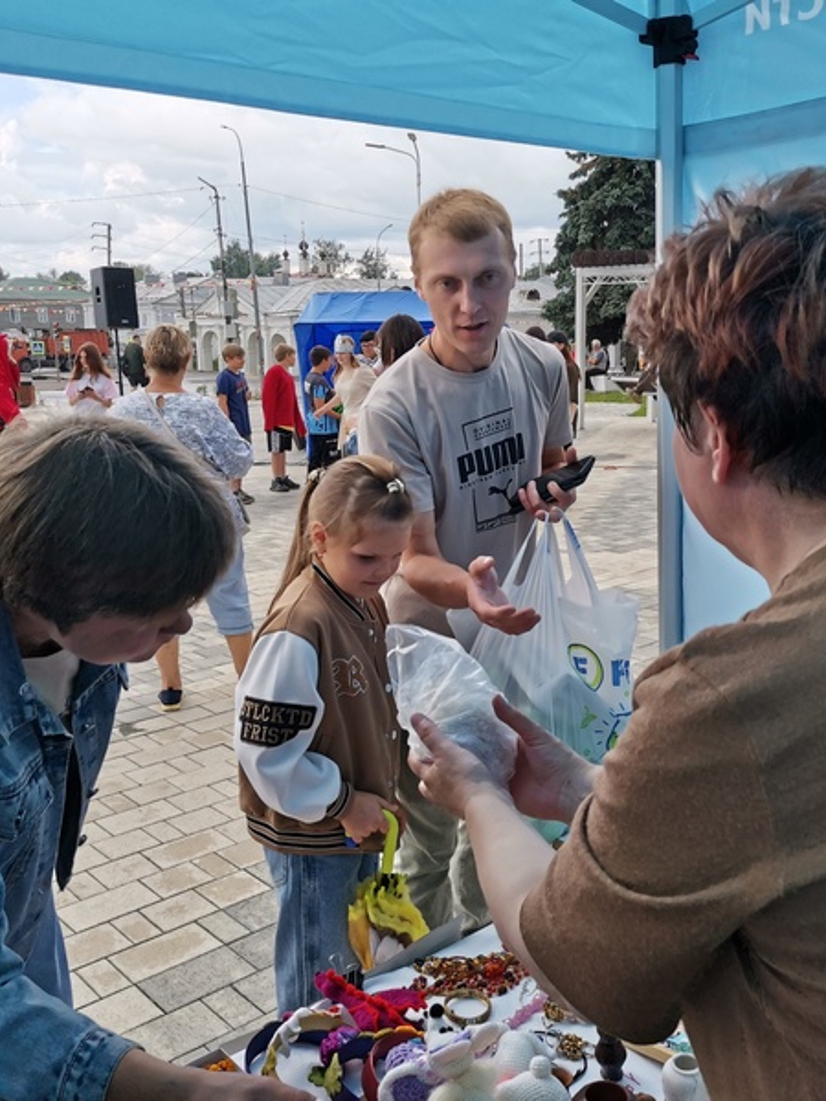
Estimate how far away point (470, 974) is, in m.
1.822
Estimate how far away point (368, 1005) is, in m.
1.717
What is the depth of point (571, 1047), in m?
1.626
